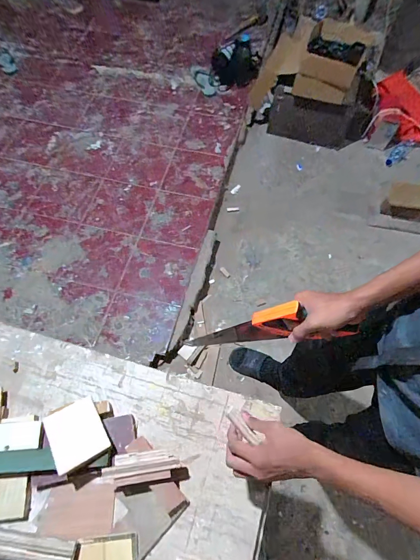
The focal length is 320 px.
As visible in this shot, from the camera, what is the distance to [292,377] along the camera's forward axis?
1332mm

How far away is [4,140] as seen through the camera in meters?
1.958

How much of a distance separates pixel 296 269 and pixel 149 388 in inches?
44.81

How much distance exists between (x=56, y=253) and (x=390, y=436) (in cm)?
151.8

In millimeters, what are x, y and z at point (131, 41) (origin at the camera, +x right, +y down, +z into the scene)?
(-528, -1593, 2325)

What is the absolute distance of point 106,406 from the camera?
2.053 ft

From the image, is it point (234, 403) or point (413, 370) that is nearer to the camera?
point (413, 370)

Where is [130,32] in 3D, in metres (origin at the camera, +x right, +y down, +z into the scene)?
(-0.539, -1.666, 2.349)

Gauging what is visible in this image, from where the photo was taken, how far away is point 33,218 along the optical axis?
165.2cm

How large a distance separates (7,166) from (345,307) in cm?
202.8

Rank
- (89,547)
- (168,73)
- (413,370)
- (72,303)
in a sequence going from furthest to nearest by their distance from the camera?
(168,73) → (72,303) → (89,547) → (413,370)

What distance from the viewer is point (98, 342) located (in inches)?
51.59

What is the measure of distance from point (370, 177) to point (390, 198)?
0.597 ft

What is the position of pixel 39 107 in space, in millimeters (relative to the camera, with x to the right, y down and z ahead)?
(-1070, -1071, 2125)

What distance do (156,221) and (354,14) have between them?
194.1cm

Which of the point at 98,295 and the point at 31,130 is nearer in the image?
the point at 98,295

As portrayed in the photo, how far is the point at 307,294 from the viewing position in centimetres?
51.6

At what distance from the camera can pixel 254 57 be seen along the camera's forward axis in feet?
7.175

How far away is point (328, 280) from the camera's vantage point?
1.575 metres

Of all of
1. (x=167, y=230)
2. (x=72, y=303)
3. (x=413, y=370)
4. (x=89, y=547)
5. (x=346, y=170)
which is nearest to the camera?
(x=413, y=370)

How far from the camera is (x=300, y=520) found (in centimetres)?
112.3

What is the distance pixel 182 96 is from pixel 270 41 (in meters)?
0.817

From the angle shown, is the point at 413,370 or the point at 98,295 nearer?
the point at 413,370
